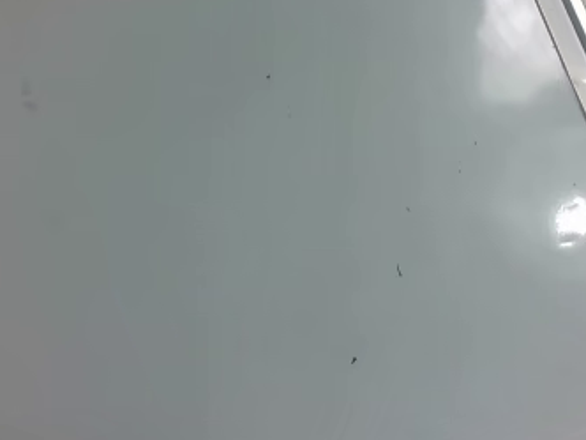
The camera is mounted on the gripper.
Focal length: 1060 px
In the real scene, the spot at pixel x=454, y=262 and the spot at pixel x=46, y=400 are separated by 149 mm, point to point.
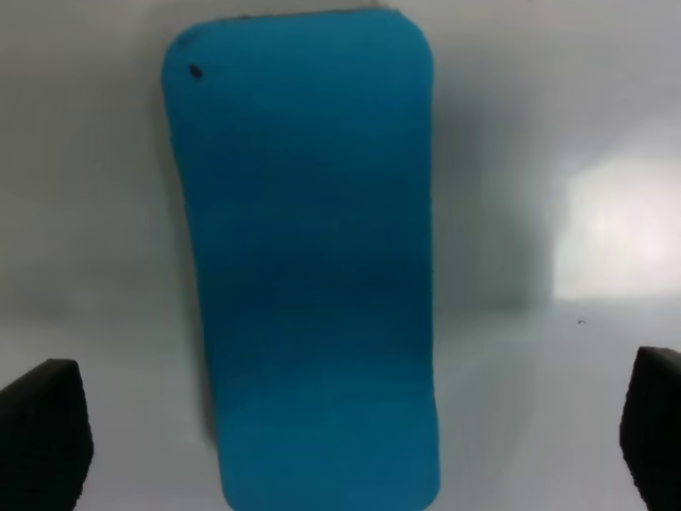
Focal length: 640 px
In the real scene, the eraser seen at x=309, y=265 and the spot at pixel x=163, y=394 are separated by 48 mm, point to point.
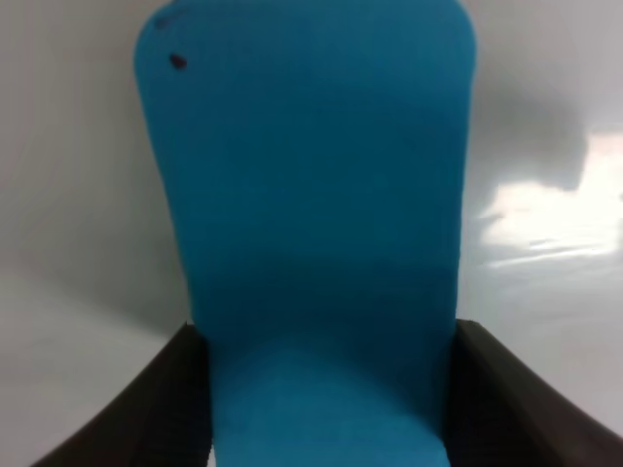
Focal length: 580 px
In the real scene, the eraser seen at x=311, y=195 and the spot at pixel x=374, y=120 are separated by 17 mm, point to point.
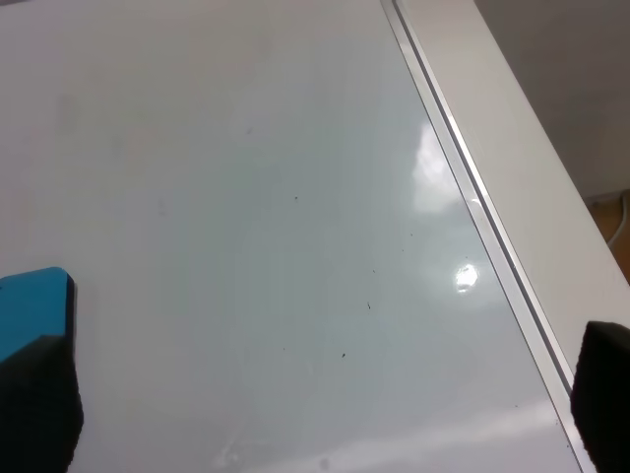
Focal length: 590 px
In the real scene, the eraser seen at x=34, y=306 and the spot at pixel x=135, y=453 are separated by 124 mm, point to point.
